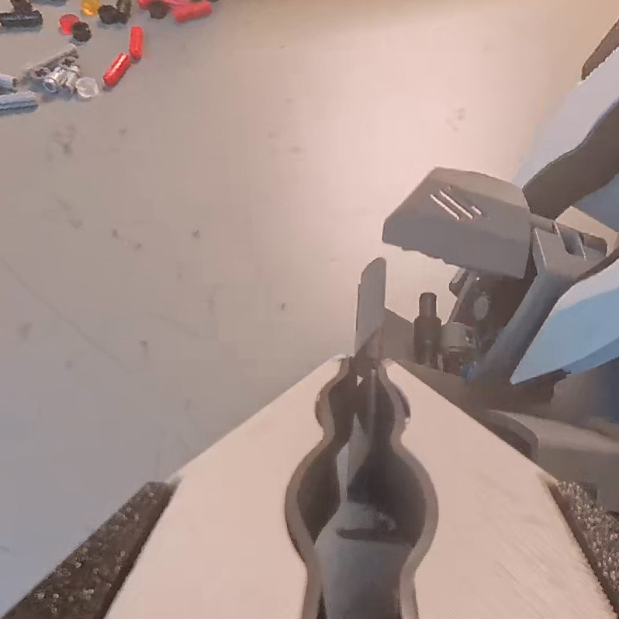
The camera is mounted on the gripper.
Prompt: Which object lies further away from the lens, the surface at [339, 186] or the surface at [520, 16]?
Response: The surface at [520, 16] lies farther out.

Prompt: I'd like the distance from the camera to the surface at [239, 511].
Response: It's roughly 9 centimetres from the lens.

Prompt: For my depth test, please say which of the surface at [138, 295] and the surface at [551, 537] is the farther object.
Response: The more distant is the surface at [138, 295].

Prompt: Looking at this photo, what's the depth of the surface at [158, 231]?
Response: Approximately 23 centimetres.

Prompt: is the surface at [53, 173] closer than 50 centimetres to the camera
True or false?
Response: True

